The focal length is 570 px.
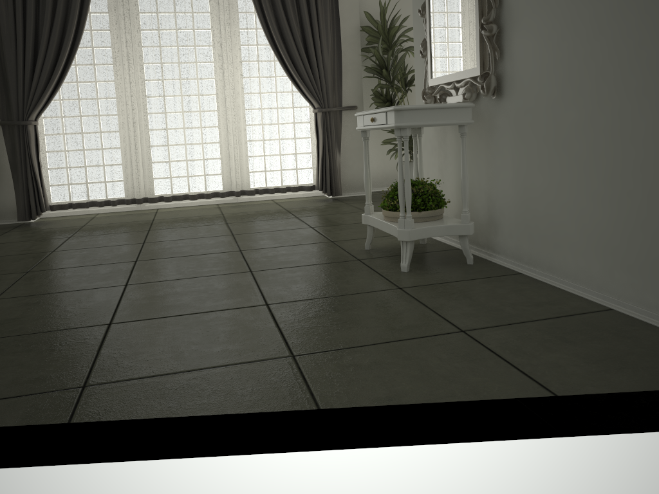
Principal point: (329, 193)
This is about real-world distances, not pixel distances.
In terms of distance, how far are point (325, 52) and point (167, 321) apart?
4.08m

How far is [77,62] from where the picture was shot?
211 inches

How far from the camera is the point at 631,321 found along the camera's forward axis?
1.93 m

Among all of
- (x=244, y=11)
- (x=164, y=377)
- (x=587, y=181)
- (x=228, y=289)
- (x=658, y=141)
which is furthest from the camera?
(x=244, y=11)

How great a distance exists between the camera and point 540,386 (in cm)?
149

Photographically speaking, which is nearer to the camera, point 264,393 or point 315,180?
point 264,393

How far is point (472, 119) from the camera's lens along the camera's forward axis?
2.78 metres

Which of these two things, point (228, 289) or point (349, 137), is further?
point (349, 137)

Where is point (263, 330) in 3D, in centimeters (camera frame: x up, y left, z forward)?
(-49, 24, 203)

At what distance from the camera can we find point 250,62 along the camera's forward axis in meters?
5.74

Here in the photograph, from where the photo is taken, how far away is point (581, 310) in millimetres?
2076

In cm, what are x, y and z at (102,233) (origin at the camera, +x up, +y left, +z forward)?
(-32, 180, 451)

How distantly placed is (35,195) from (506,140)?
430 centimetres

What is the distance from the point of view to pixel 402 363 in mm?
1690

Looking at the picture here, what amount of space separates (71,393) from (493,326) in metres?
1.35

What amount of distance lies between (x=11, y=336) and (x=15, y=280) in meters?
1.05

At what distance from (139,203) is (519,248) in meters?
4.01

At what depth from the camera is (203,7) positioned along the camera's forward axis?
562 cm

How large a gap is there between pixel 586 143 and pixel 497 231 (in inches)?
31.5

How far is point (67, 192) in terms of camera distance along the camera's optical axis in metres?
5.49

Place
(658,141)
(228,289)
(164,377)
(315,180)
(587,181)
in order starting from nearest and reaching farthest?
(164,377), (658,141), (587,181), (228,289), (315,180)

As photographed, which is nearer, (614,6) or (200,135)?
(614,6)

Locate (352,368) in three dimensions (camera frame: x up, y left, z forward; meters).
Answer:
(-0.52, -0.07, 1.67)
